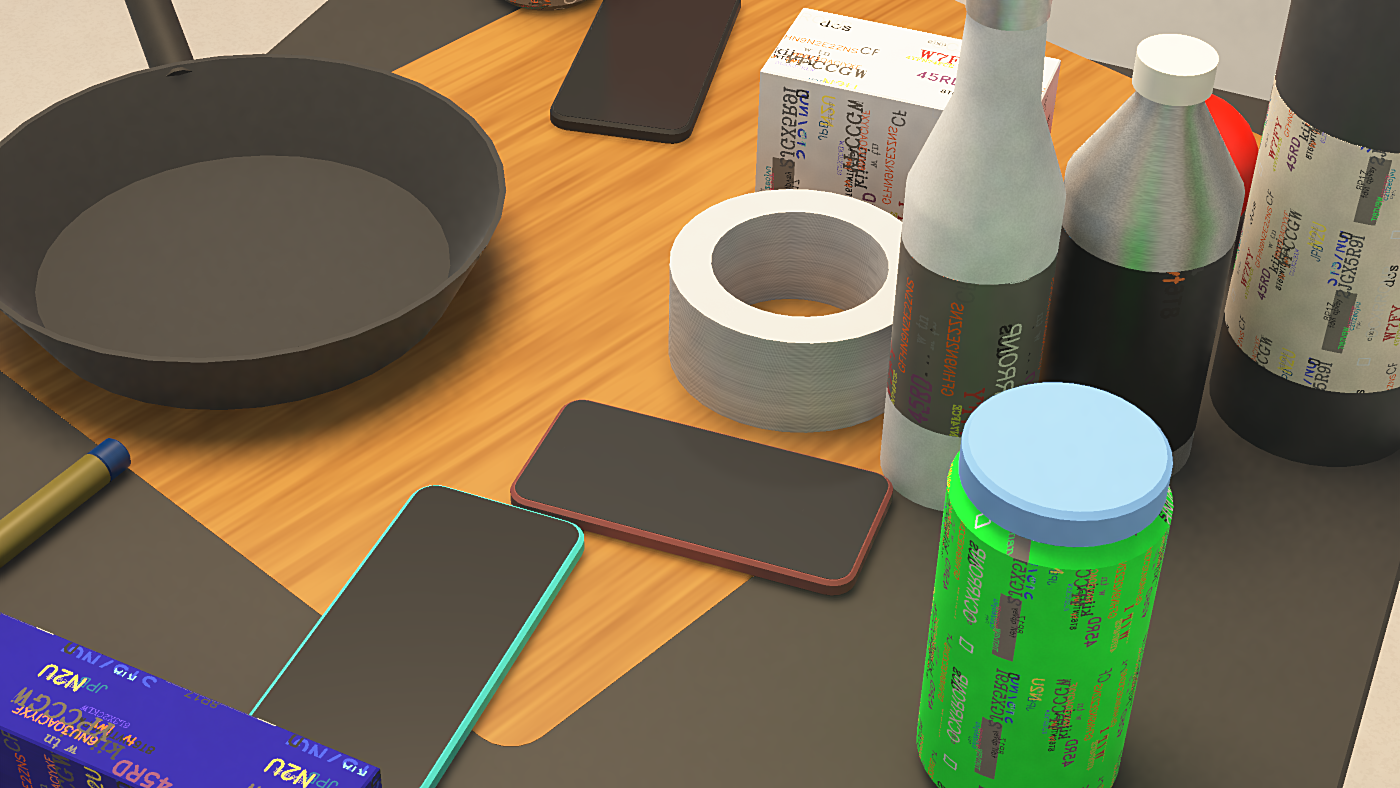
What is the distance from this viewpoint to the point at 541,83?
1146 mm

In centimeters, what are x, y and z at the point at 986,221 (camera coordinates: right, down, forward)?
(10.5, -6.3, 80.9)

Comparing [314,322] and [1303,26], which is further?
[314,322]

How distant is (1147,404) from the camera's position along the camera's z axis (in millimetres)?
883

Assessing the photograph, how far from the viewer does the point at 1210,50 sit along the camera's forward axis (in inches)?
32.41

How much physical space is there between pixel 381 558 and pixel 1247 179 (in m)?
0.434

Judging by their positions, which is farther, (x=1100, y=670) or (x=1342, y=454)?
(x=1342, y=454)

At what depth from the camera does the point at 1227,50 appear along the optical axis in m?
2.315

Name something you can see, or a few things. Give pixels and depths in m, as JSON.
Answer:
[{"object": "bottle", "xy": [973, 249], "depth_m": 0.816}, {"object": "pan", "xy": [240, 222], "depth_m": 1.038}]

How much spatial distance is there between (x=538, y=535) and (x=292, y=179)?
0.284 m

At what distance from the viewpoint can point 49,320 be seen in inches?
38.49

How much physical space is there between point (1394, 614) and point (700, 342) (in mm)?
1131

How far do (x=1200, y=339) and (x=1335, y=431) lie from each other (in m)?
0.085

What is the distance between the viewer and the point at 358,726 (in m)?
0.793

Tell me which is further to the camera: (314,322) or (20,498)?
(314,322)

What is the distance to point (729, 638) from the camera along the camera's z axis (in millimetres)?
842

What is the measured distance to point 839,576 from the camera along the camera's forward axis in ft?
2.811

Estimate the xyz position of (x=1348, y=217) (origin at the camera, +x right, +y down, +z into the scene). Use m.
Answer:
(0.249, -0.068, 0.850)
